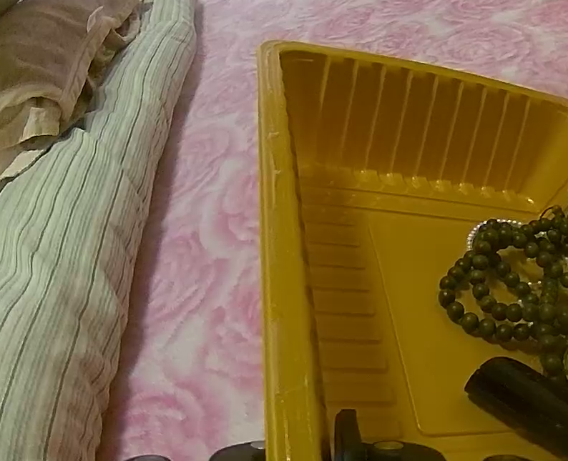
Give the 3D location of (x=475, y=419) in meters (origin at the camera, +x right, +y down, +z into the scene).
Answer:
(0.074, 0.073, 0.188)

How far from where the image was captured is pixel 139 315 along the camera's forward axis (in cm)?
39.7

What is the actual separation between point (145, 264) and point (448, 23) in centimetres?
43.3

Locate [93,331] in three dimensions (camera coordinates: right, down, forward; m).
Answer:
(-0.128, 0.064, 0.334)

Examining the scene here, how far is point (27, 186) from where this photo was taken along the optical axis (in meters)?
0.438

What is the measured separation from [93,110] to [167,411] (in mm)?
370

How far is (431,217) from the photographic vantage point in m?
0.284

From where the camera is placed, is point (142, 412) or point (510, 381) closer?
point (510, 381)

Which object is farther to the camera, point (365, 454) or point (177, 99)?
point (177, 99)

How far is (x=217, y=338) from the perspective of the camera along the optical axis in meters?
0.344

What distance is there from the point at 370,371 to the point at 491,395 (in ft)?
0.159

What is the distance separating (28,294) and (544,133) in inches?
13.75

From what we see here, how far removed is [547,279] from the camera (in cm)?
24.0

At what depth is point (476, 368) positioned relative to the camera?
0.208m

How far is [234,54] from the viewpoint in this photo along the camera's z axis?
774 mm

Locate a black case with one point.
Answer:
(545, 417)

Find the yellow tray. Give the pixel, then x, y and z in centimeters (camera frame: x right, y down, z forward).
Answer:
(273, 238), at (-0.3, 0.2, 15.5)

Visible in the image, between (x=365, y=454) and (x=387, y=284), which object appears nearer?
(x=365, y=454)

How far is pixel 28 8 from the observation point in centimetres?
59.3
